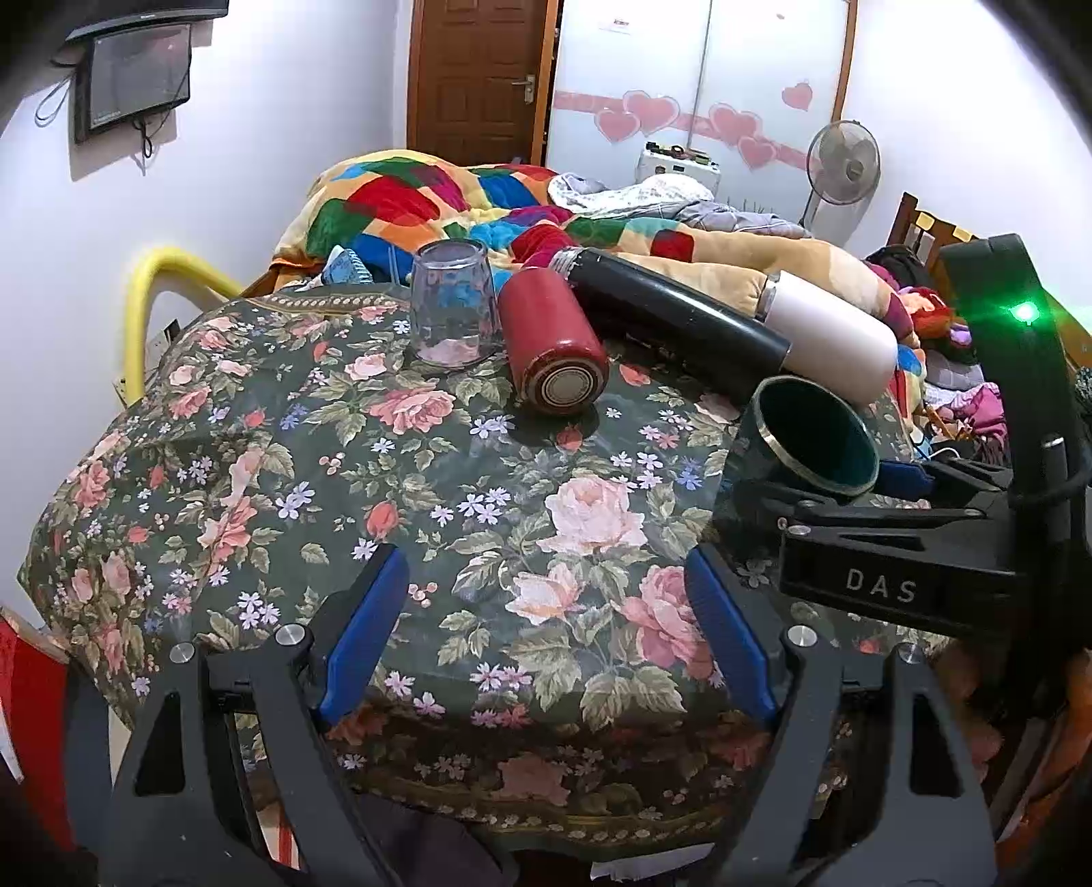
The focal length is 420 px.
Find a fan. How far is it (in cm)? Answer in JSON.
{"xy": [843, 155], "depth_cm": 109.7}
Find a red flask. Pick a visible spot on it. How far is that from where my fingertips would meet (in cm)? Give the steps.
Where the fingertips would meet: pixel (545, 549), depth ≈ 13.1 cm
Red flask: pixel (559, 361), depth ≈ 24.2 cm
Ahead = object depth − fingertip depth = 24.2 − 13.1 = 11.1 cm
Right of the fingertips ≈ 0.8 cm
Down from the fingertips ≈ -8.0 cm
Straight-line distance = √(ahead² + right² + down²) = √(11.1² + 0.8² + (-8.0)²) = 13.7 cm
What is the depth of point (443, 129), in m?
2.10
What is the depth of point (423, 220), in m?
0.63
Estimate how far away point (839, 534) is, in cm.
10.1
